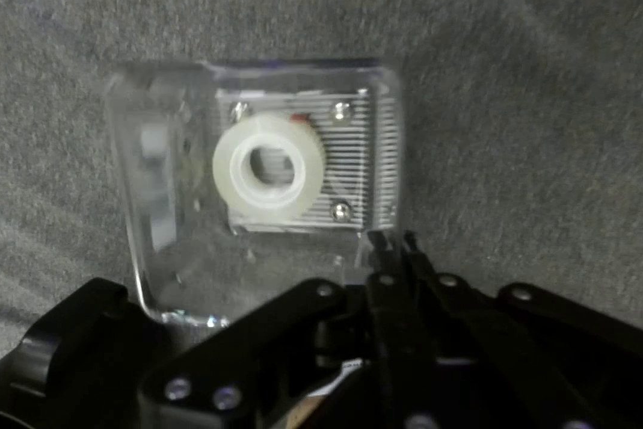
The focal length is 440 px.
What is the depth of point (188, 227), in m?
0.257
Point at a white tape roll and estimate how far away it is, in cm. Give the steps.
Pixel: (271, 204)
Edge pixels: (213, 162), (324, 173)
Span in the image = √((324 - 213)² + (173 - 162)²) = 112 px
True span ≈ 6.1 cm
Depth = focal length × true span / span in the image = 440 × 6.1 / 112 = 24.0 cm
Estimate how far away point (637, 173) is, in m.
0.219
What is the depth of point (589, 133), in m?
0.216
